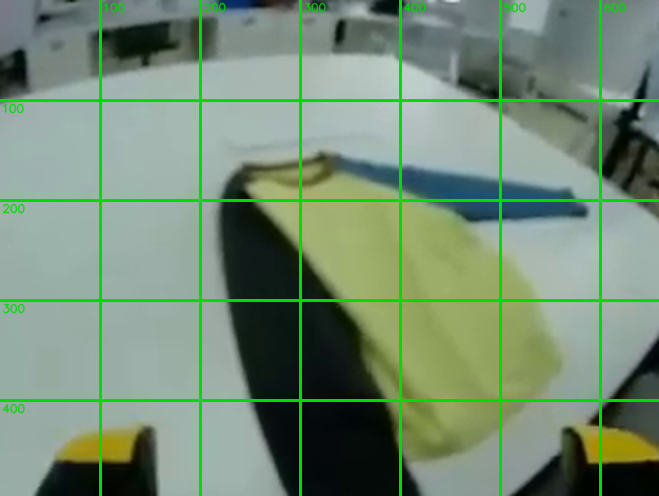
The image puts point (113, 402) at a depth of 26.7 centimetres.
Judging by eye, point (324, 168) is 57.4 centimetres from the camera.
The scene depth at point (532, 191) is 63.0 centimetres.
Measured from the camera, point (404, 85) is 101.6 centimetres away.
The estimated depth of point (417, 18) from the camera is 274.2 centimetres.
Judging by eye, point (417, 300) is 38.7 centimetres from the camera.
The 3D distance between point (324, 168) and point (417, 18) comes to 283.9 centimetres.
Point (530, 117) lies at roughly 365.8 centimetres from the camera.
